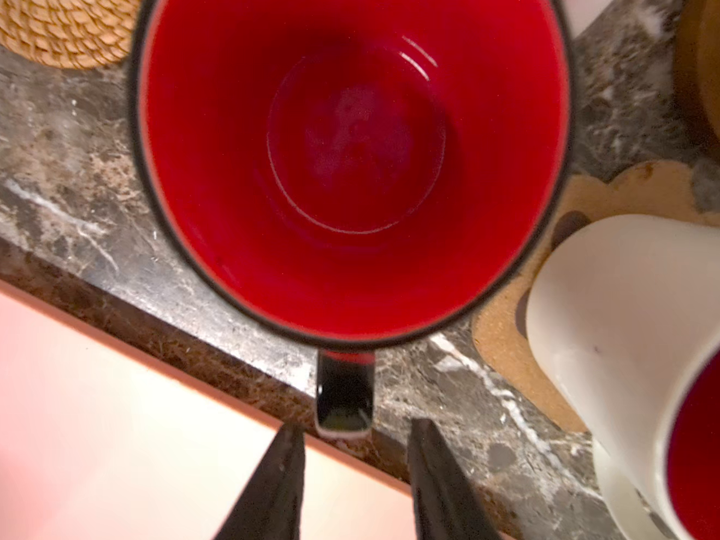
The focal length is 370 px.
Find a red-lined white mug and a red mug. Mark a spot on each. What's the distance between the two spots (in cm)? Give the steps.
Red-lined white mug: pixel (705, 338), depth ≈ 8.9 cm
Red mug: pixel (352, 76), depth ≈ 14.5 cm
Gap across the image ≈ 11.9 cm
Depth gap = 14.5 − 8.9 = 5.6 cm
Distance = √(gap across the image² + depth gap²) = √(11.9² + 5.6²) = 13.2 cm
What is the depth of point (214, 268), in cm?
7.9
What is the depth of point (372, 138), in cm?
15.1
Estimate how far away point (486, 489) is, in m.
0.199
